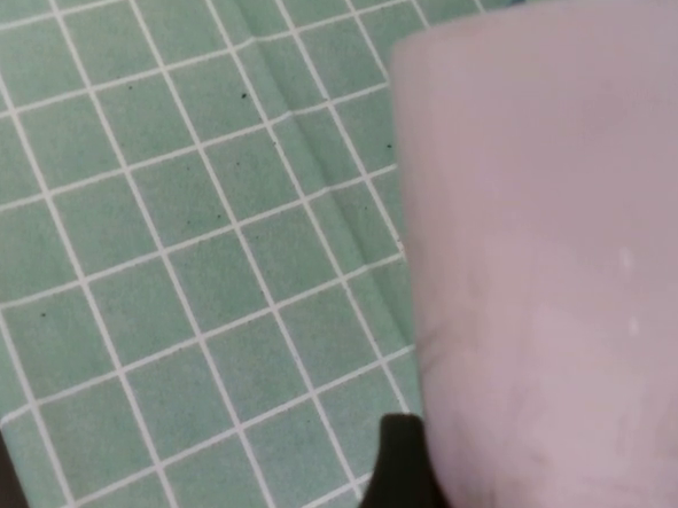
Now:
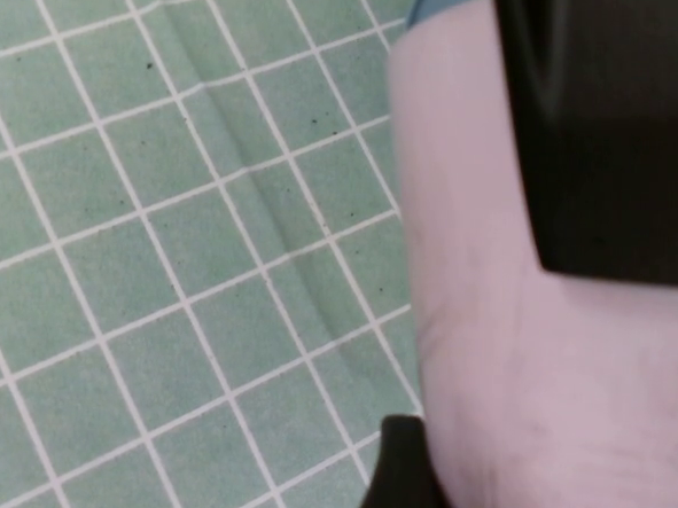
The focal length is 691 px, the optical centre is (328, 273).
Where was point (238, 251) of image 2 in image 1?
[320, 262]
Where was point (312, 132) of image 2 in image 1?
[387, 156]
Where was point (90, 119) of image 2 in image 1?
[192, 142]
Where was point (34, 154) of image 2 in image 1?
[144, 172]
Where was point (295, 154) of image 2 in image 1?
[372, 175]
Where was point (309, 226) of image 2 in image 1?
[384, 241]
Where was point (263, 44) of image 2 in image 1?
[344, 77]
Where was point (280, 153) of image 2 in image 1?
[358, 174]
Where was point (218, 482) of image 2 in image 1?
[303, 472]
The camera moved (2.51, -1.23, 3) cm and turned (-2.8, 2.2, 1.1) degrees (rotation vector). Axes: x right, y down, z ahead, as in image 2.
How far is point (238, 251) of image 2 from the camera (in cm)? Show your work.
In image 1: (320, 262)
Lens distortion: small
Without the rotation = (320, 262) rotated by (2.8, -2.2, -1.1) degrees = (293, 229)
Disparity in x = 293 - 238 = 55 px
Pixels from centre = 293 - 328 = -35 px
Depth = (focal length · move right - pixels from centre · move ahead) / disparity = (691 · 2.51 - (-35) · 3) / 55 = (1734.41 - (-105)) / 55 = 1839.41 / 55 = 33.4 cm
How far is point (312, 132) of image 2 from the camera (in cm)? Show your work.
In image 1: (387, 156)
Lens distortion: small
Without the rotation = (387, 156) rotated by (2.8, -2.2, -1.1) degrees = (358, 120)
Disparity in x = 358 - 312 = 46 px
Pixels from centre = 358 - 328 = 30 px
Depth = (focal length · move right - pixels from centre · move ahead) / disparity = (691 · 2.51 - 30 · 3) / 46 = (1734.41 - 90) / 46 = 1644.41 / 46 = 35.7 cm
